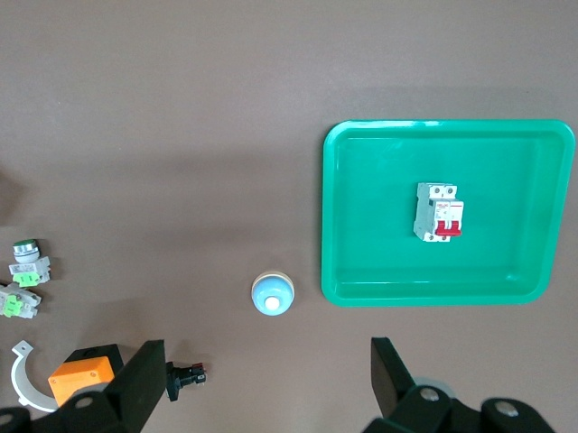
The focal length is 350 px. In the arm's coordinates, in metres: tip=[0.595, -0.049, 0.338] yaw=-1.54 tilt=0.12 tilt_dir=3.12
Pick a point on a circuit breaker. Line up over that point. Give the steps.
Circuit breaker: pixel (437, 212)
Spot straight below the gripper: (282, 203)
Offset right in the picture ≈ 0.197 m
Offset up in the picture ≈ -0.002 m
Picture right, in the arm's axes = (cos(yaw), sin(yaw)) = (cos(-1.54), sin(-1.54)) = (0.031, -1.000)
Picture up, in the arm's axes = (-sin(yaw), cos(yaw)) = (1.000, 0.031)
Move = offset right × picture right + offset up × picture up = 0.197 × (0.031, -1.000) + (-0.002) × (1.000, 0.031) = (0.004, -0.197) m
New position = tip + move = (0.595, -0.049) + (0.004, -0.197) = (0.599, -0.246) m
Length of the move = √(0.004² + (-0.197)²) = 0.197 m
Already lined up (within 0.02 m)? 0.197 ≥ 0.02, so no
